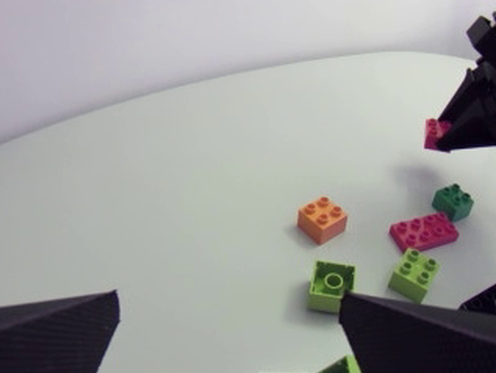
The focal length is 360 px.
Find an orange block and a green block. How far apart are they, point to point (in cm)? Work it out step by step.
Orange block: pixel (323, 218), depth ≈ 29.1 cm
Green block: pixel (332, 281), depth ≈ 24.6 cm
Offset across the image ≈ 4.4 cm
Depth offset = 29.1 − 24.6 = 4.5 cm
Total distance = √(offset across the image² + depth offset²) = √(4.4² + 4.5²) = 6.3 cm
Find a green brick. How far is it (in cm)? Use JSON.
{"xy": [416, 268], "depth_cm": 24.2}
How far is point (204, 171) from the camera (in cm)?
39.0
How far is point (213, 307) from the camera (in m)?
0.256
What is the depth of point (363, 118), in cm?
46.5
